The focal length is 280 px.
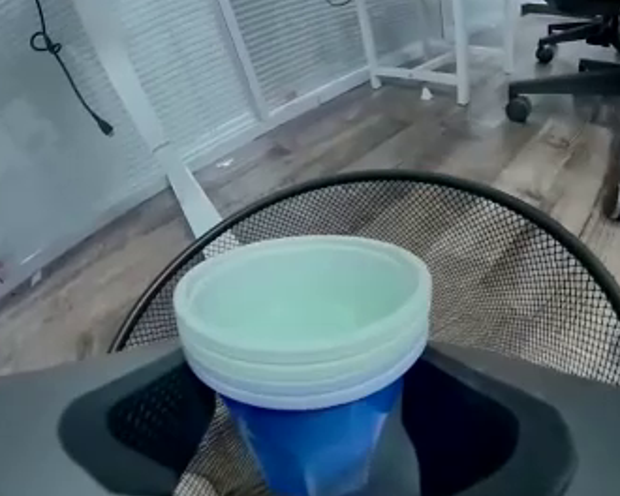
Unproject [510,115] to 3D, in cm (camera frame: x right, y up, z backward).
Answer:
(52.5, 32.5, -59.2)

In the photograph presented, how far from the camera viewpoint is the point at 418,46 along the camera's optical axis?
1121 mm

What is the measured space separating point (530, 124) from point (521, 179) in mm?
252

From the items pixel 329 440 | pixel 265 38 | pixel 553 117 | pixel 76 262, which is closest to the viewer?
pixel 329 440

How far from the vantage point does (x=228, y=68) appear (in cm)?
76.2

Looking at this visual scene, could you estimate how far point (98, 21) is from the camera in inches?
12.01

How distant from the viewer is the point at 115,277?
1.943 ft

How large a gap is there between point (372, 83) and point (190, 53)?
26.78 inches

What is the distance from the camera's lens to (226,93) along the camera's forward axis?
804 millimetres

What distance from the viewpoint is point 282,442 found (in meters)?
0.072

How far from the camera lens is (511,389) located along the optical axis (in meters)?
0.058

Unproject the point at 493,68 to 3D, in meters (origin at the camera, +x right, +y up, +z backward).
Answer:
(0.732, 0.677, -0.856)

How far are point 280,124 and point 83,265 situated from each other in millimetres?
774

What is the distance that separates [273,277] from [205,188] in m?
0.740

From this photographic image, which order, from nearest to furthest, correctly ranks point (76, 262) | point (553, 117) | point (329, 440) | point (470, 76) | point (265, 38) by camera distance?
1. point (329, 440)
2. point (553, 117)
3. point (76, 262)
4. point (265, 38)
5. point (470, 76)

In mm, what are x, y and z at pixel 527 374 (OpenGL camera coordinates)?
(54, -34, -60)

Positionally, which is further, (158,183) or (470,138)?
(158,183)

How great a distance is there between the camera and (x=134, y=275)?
580mm

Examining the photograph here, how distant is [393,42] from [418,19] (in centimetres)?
21.1

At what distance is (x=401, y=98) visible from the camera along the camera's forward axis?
2.779ft

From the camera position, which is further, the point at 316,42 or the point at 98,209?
the point at 316,42

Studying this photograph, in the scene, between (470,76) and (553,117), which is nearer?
(553,117)

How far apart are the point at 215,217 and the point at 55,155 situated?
587mm
